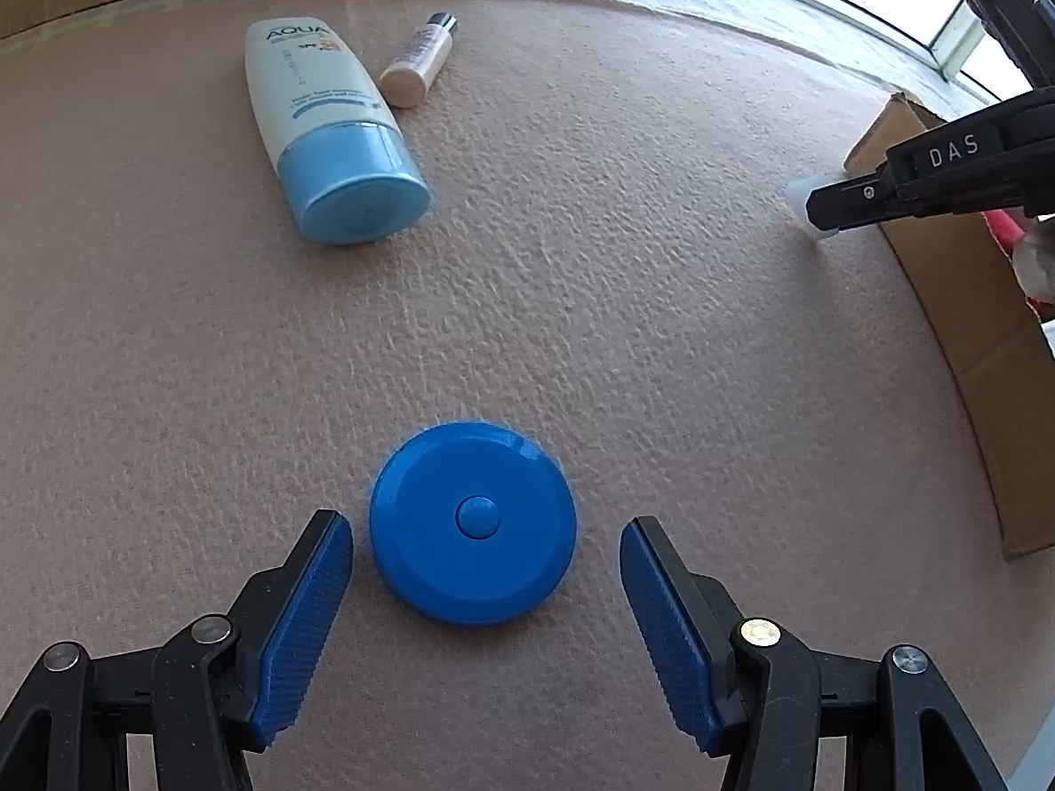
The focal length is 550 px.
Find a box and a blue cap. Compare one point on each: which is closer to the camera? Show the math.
Box: at (945, 274), depth ≈ 20.8 cm
Blue cap: at (471, 507), depth ≈ 12.6 cm
Depths: 12.6 < 20.8
Answer: blue cap
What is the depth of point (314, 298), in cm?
15.9
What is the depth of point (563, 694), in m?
0.12
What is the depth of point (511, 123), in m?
0.22
